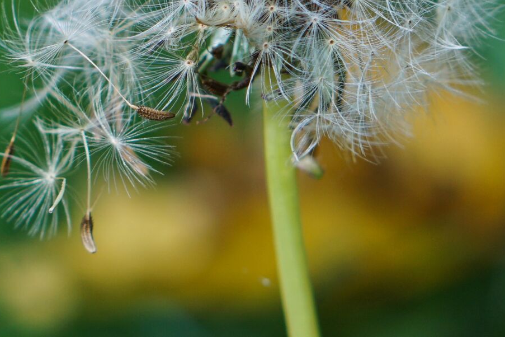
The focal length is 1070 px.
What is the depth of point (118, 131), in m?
0.10
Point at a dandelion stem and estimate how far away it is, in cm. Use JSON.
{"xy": [287, 225], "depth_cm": 8.6}
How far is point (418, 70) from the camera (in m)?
0.10
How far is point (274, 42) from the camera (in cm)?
9.0
